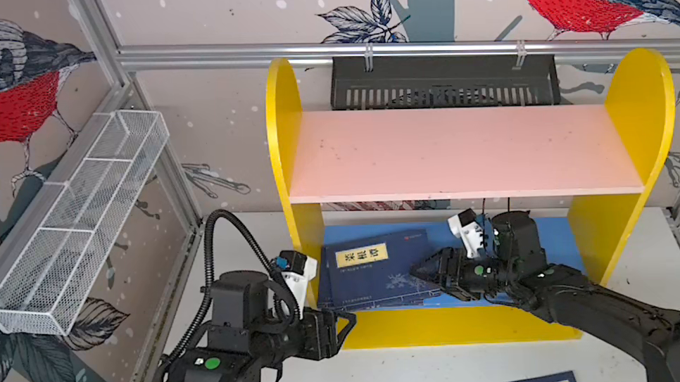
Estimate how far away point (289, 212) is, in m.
0.710
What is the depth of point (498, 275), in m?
0.793
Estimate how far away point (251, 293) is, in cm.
59.8
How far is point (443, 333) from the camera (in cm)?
101.9
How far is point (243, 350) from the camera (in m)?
0.590
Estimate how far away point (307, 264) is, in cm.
70.8
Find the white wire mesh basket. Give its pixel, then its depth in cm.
(42, 293), 70.5 cm
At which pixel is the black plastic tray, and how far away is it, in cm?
(376, 87), 95.5 cm
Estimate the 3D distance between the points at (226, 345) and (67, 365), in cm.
43.6
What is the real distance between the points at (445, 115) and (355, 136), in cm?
15.6
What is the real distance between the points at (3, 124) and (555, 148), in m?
0.791
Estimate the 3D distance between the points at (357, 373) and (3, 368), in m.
0.535
